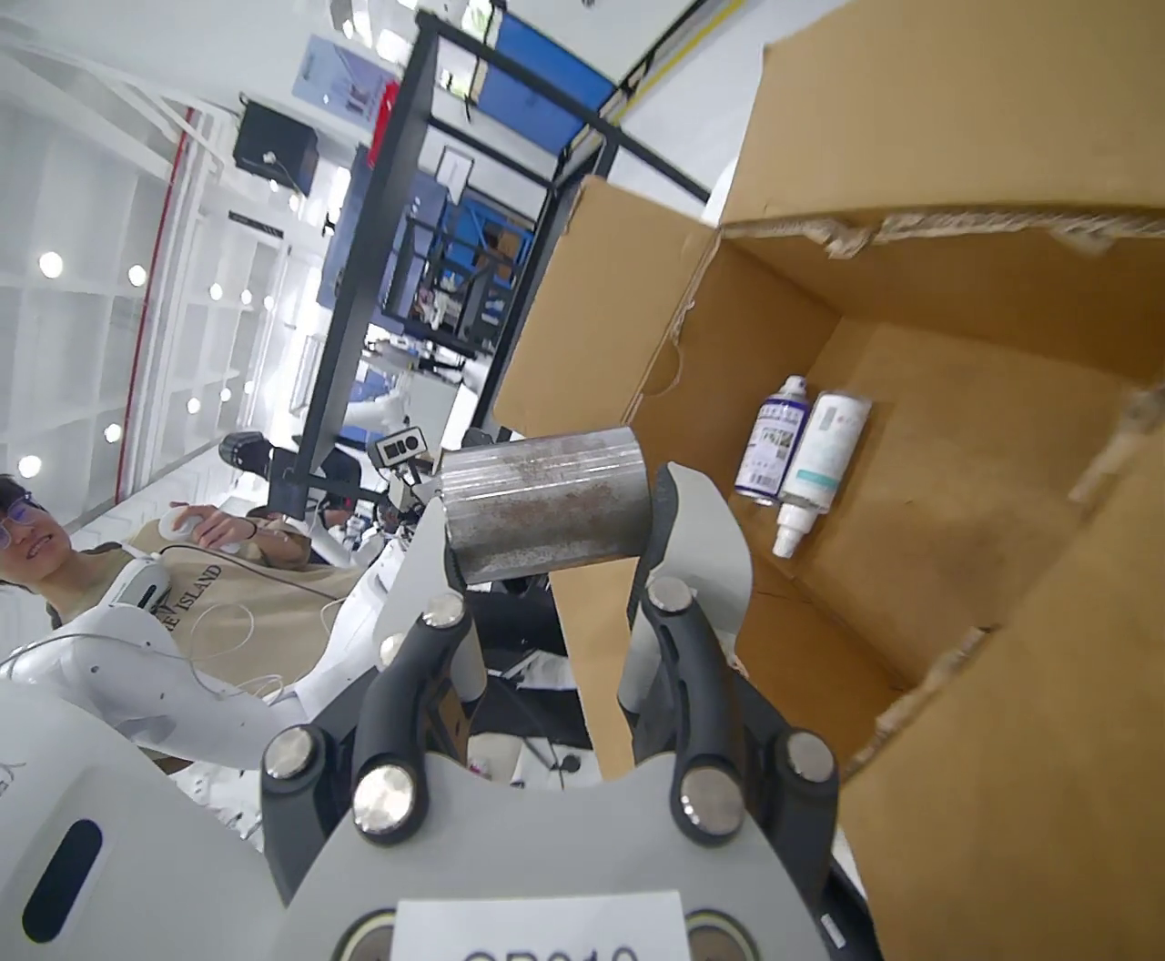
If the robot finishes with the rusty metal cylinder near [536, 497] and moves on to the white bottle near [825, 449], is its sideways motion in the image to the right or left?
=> right
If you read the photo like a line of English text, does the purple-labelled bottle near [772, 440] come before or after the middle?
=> after
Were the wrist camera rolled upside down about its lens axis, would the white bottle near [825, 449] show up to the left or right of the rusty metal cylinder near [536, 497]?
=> left
